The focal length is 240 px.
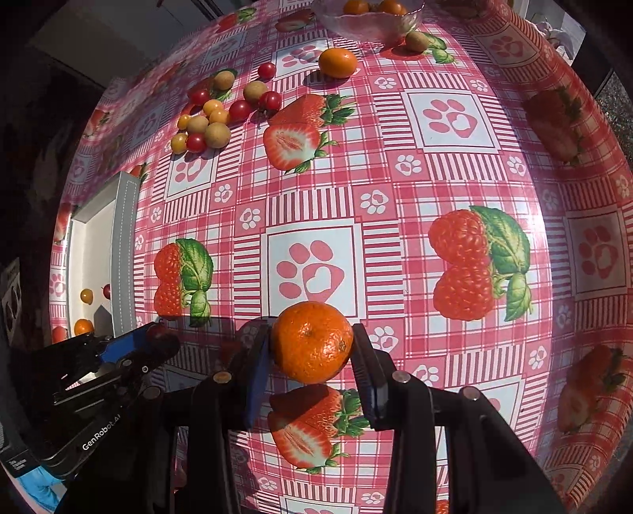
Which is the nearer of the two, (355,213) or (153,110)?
(355,213)

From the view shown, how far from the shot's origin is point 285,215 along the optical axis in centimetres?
18.0

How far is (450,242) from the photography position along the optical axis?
0.147 m

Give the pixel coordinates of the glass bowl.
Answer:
(367,24)

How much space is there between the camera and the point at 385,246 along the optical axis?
0.159 meters

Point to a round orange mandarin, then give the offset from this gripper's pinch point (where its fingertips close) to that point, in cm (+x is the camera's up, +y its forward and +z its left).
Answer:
(311, 342), offset (0.6, -3.2, 0.1)

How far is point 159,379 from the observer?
210mm

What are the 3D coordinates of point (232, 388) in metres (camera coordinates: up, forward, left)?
(-0.039, 0.071, 0.026)

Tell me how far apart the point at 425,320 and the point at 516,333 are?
0.250 feet

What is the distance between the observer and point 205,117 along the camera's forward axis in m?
0.211

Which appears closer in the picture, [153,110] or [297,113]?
[297,113]

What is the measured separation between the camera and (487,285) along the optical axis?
0.446 feet

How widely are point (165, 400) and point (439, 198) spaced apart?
7.52 inches

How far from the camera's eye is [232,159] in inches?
8.06

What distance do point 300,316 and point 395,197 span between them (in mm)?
111

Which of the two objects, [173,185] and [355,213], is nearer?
[355,213]

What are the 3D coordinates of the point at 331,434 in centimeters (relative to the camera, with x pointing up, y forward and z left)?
(-12.4, 15.3, -1.6)

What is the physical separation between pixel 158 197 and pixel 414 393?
29.4 centimetres

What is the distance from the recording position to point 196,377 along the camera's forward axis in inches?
7.63
